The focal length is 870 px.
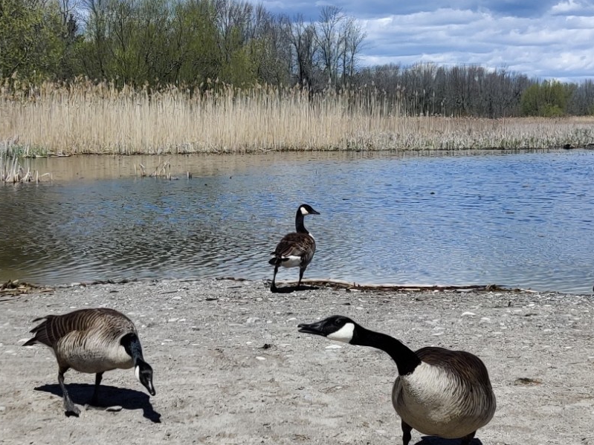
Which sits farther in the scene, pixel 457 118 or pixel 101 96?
pixel 457 118

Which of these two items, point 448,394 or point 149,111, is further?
point 149,111

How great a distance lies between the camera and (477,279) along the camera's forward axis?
9.45m

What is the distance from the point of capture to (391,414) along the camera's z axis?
15.8 ft

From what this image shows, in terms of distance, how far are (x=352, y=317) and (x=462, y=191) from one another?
1180 centimetres

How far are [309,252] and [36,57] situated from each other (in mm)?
31271

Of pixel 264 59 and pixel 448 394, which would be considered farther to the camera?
pixel 264 59

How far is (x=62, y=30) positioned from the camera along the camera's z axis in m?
48.3

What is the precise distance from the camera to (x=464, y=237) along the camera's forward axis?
1231 cm

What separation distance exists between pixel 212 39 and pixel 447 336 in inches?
1838

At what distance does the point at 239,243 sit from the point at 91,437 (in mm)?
7284

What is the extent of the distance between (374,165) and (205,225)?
41.7 ft

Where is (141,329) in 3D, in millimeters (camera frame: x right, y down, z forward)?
(-1181, 810, 6716)

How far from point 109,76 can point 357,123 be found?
21.9 m

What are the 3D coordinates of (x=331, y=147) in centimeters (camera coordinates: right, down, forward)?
(124, -273, 3142)

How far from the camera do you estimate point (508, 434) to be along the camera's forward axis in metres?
4.42

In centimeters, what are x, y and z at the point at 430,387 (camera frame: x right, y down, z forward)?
(56, 69, 370)

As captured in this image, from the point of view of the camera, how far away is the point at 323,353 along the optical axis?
5.99 m

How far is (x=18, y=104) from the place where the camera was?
1091 inches

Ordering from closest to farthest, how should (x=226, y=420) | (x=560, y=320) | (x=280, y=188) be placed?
(x=226, y=420) → (x=560, y=320) → (x=280, y=188)

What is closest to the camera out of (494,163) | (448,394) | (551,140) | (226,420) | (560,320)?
(448,394)

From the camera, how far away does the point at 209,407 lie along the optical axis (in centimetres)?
484

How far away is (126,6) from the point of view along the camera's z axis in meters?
49.6
